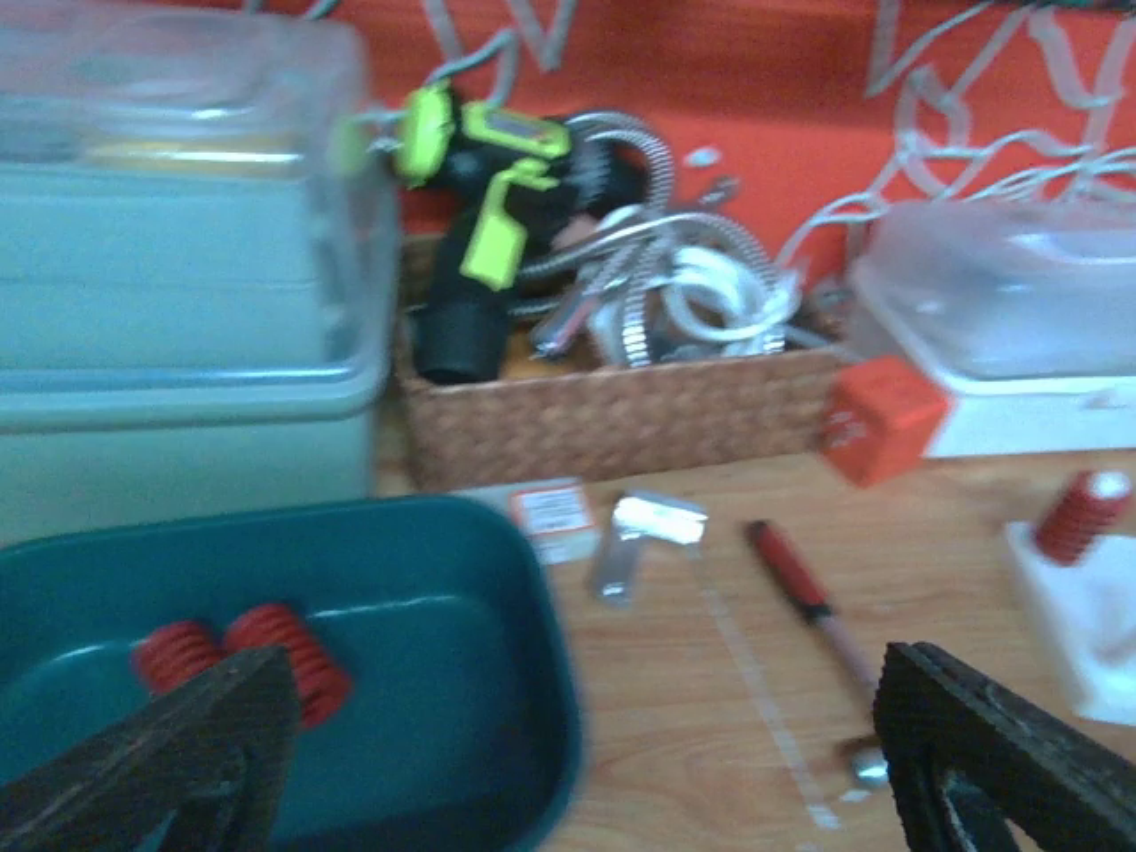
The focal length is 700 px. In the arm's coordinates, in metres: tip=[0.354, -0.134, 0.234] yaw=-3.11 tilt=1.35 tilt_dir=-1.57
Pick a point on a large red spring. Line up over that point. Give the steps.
Large red spring: at (267, 625)
Where the gripper would land: below the picture
Gap right in the picture ≈ -0.122 m
Gap up in the picture ≈ 0.131 m
Picture right, in the arm's axes = (cos(yaw), sin(yaw)) = (cos(-3.11), sin(-3.11)) = (-1.000, -0.032)
Picture up, in the arm's axes = (-sin(yaw), cos(yaw)) = (0.032, -1.000)
Move = gap right * picture right + gap up * picture up = -0.122 * (-1.000, -0.032) + 0.131 * (0.032, -1.000) = (0.126, -0.127) m
Target = tip + move = (0.354, -0.134) + (0.126, -0.127) = (0.480, -0.261) m
Length of the move = sqrt(0.126^2 + (-0.127)^2) = 0.179 m
Lined up to begin with (within 0.02 m)? 0.179 >= 0.02, so no
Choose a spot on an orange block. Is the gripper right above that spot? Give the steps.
Orange block: at (884, 407)
Where the gripper would land: below the picture
Gap right in the picture ≈ 0.199 m
Gap up in the picture ≈ 0.288 m
Picture right, in the arm's axes = (cos(yaw), sin(yaw)) = (cos(-3.11), sin(-3.11)) = (-1.000, -0.032)
Picture up, in the arm's axes = (-sin(yaw), cos(yaw)) = (0.032, -1.000)
Move = gap right * picture right + gap up * picture up = 0.199 * (-1.000, -0.032) + 0.288 * (0.032, -1.000) = (-0.190, -0.294) m
Target = tip + move = (0.354, -0.134) + (-0.190, -0.294) = (0.164, -0.428) m
Length of the move = sqrt((-0.190)^2 + (-0.294)^2) = 0.350 m
Lined up (within 0.02 m)? 0.350 >= 0.02, so no
